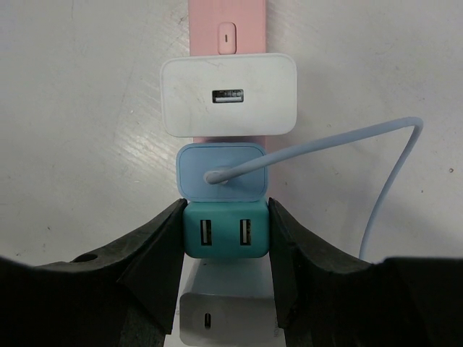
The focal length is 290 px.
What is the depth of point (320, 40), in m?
0.180
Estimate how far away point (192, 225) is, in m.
0.125
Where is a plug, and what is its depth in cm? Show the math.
Position in the image: (228, 230)
Edge pixels: (225, 202), (226, 257)
Span in the image = sqrt((226 - 225)^2 + (257 - 202)^2) = 55 px
Actual span ≈ 2.5 cm
Distance from the camera = focal length * actual span / span in the image = 290 * 2.5 / 55 = 13.2 cm
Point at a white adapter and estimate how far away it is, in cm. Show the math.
Position in the image: (235, 94)
Edge pixels: (161, 97), (296, 93)
Span in the image = sqrt((296 - 161)^2 + (97 - 93)^2) = 135 px
Actual span ≈ 5.2 cm
Distance from the camera = focal length * actual span / span in the image = 290 * 5.2 / 135 = 11.2 cm
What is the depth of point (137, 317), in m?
0.076
